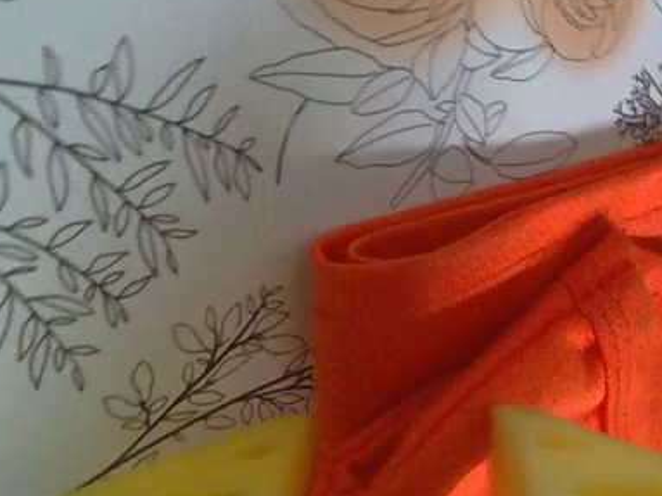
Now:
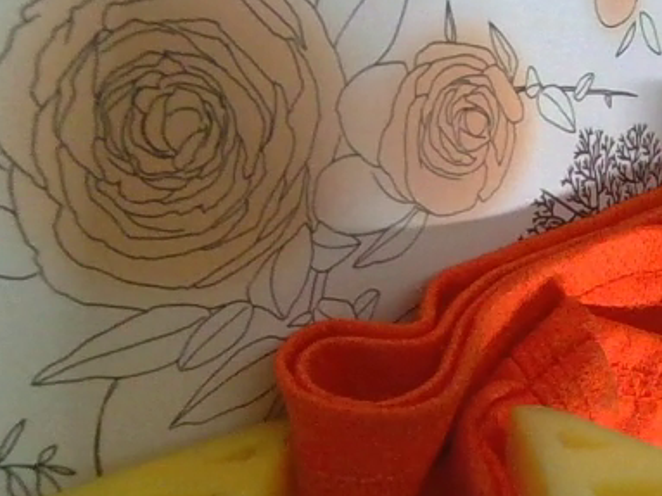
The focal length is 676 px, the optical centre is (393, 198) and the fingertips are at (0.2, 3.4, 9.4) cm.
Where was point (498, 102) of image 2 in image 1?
out of view
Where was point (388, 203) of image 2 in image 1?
[526, 28]
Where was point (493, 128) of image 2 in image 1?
out of view
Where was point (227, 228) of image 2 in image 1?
[408, 1]
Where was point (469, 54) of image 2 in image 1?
out of view
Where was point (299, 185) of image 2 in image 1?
out of view
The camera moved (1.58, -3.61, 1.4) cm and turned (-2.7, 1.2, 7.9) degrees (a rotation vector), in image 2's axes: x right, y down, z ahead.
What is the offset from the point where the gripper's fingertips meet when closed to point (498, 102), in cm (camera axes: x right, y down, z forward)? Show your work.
Same point in image 1: out of view, so can't triangulate
Depth ≈ 10.5 cm
Right of the camera = (x - centre x) × depth / focal length = (498 - 393) × 10.5 / 676 = 1.6 cm
Down from the camera = (y - centre y) × depth / focal length = (102 - 198) × 10.5 / 676 = -1.5 cm
Offset = (right, down, depth) - fingertips = (1.6, -1.5, 10.5) - (0.2, 3.4, 9.4) = (1.4, -4.9, 1.1) cm
Would the fingertips close on that exact spot? no
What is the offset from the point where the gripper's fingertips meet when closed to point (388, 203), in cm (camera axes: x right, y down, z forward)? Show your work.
Same point in image 1: (526, 28)
Lens distortion: small
Corrected for the turn = (526, 28) rotated by (2.7, -1.2, -7.9) degrees = (486, -22)
Disparity in y = -22 - 203 = -225 px
Pixels from centre = -22 - 198 = -220 px
Depth = (focal length × move down - pixels from centre × move ahead) / disparity = (676 × (-3.61) - (-220) × 1.4) / (-225) = (-2440.36 - (-308)) / (-225) = -2132.36 / (-225) = 9.5 cm
Right of the camera = (x - centre x) × depth / focal length = (388 - 393) × 9.5 / 676 = -0.1 cm
Down from the camera = (y - centre y) × depth / focal length = (203 - 198) × 9.5 / 676 = 0.1 cm
Offset = (right, down, depth) - fingertips = (-0.1, 0.1, 9.5) - (0.2, 3.4, 9.4) = (-0.3, -3.3, 0.1) cm
Would the fingertips close on that exact spot? no
